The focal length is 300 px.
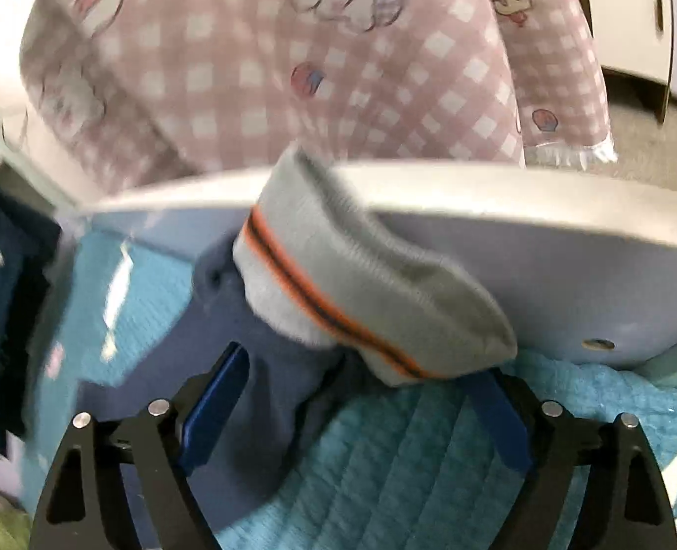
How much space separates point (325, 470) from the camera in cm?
13.1

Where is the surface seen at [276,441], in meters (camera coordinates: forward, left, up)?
(0.139, 0.033, -0.086)

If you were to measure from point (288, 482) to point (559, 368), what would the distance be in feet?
0.49

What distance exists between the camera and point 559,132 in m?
0.21

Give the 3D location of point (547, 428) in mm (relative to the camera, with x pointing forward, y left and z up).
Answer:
(63, -58, -44)

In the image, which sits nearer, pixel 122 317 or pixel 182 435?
pixel 182 435

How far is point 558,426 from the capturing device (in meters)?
0.06

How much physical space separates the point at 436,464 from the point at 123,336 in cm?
33.2

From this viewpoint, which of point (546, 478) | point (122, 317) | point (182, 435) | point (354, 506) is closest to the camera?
point (546, 478)

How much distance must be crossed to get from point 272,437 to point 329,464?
33 mm

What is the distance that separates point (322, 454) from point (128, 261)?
0.36 m

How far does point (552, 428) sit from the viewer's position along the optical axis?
2.40 inches

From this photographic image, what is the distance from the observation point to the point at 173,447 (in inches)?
2.56

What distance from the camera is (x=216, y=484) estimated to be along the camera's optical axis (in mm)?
139

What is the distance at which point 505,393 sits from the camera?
79 mm

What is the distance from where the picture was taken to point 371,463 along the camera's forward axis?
0.12 metres

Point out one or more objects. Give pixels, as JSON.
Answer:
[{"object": "grey cuff", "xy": [367, 279]}, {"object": "pink checked blanket", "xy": [303, 52]}]
